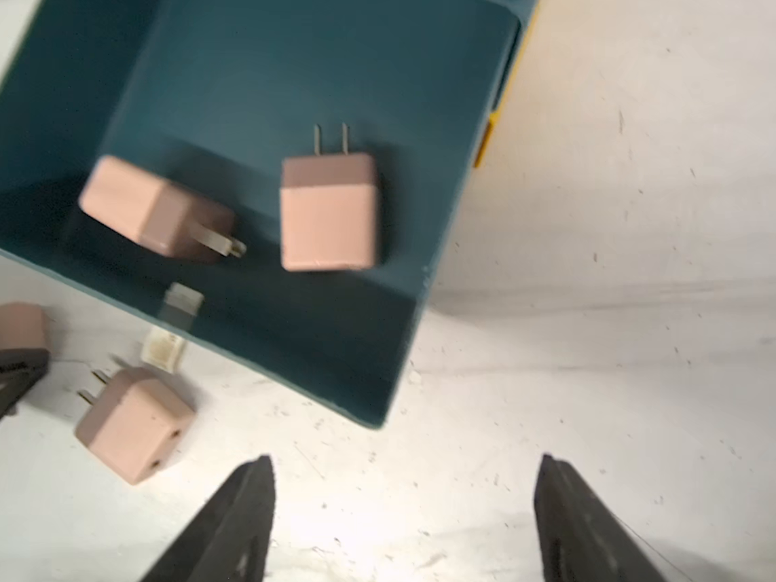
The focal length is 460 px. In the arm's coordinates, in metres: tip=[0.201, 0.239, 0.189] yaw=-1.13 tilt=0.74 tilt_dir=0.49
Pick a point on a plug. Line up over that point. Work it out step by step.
Plug: at (328, 185)
Spot straight below the gripper: (422, 409)
Error right in the image ≈ -0.038 m
Error up in the image ≈ 0.090 m
Image right, in the arm's axes = (cos(yaw), sin(yaw)) = (cos(-1.13), sin(-1.13)) = (0.427, -0.904)
Image up, in the arm's axes = (-sin(yaw), cos(yaw)) = (0.904, 0.427)
Move = error right · image right + error up · image up = -0.038 · (0.427, -0.904) + 0.090 · (0.904, 0.427) = (0.065, 0.073) m
Goal = tip + move = (0.201, 0.239) + (0.065, 0.073) = (0.266, 0.312) m
Distance to move = √(0.065² + 0.073²) = 0.098 m
Lined up already (within 0.02 m)? 0.098 ≥ 0.02, so no
